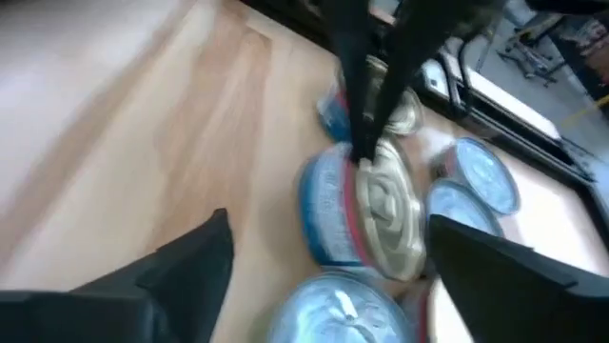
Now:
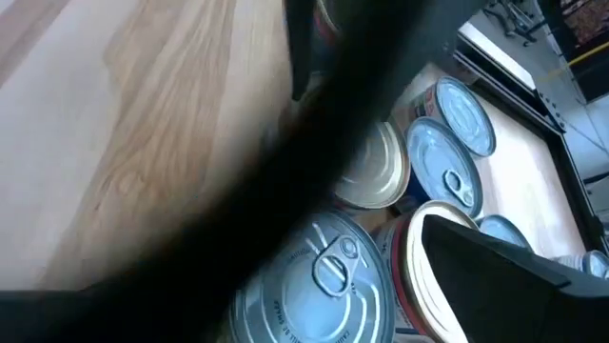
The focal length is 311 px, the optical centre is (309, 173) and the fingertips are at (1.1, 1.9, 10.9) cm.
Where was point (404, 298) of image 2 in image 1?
out of view
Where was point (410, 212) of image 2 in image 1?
[429, 281]
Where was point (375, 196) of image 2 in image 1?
[398, 265]
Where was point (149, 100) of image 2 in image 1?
[194, 175]
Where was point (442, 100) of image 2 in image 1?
[461, 160]
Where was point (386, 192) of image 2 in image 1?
[408, 263]
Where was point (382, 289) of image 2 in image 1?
out of view
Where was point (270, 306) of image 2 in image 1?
out of view
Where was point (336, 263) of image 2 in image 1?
[365, 334]
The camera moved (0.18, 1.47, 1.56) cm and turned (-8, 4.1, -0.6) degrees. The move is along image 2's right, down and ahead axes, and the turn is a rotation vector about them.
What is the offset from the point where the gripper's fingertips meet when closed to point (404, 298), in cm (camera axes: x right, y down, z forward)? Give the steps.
In image 1: out of view, so can't triangulate
Depth by eye ≈ 16.0 cm
Right of the camera = (x − centre x) × depth ÷ focal length = (404 − 309) × 16.0 ÷ 311 = 4.9 cm
Down from the camera = (y − centre y) × depth ÷ focal length = (298 − 173) × 16.0 ÷ 311 = 6.4 cm
From the fingertips = (right, down, depth) − fingertips = (4.9, 6.4, 16.0) − (1.1, 1.9, 10.9) = (3.8, 4.5, 5.1) cm
Between the fingers? no
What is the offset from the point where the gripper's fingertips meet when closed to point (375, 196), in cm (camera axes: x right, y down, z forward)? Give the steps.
In image 1: (398, 265)
Lens distortion: small
Corrected for the turn = (398, 265) rotated by (8, -4.1, 0.6) degrees = (371, 219)
Disparity in y = 219 − 196 = 23 px
Pixels from centre = 219 − 173 = 46 px
Depth = (focal length × move down − pixels from centre × move ahead) ÷ disparity = (311 × 1.47 − 46 × 1.56) ÷ 23 = (457.17 − 71.76) ÷ 23 = 385.41 ÷ 23 = 16.8 cm
Right of the camera = (x − centre x) × depth ÷ focal length = (375 − 309) × 16.8 ÷ 311 = 3.6 cm
Down from the camera = (y − centre y) × depth ÷ focal length = (196 − 173) × 16.8 ÷ 311 = 1.2 cm
From the fingertips = (right, down, depth) − fingertips = (3.6, 1.2, 16.8) − (1.1, 1.9, 10.9) = (2.5, -0.7, 5.9) cm
Between the fingers? no
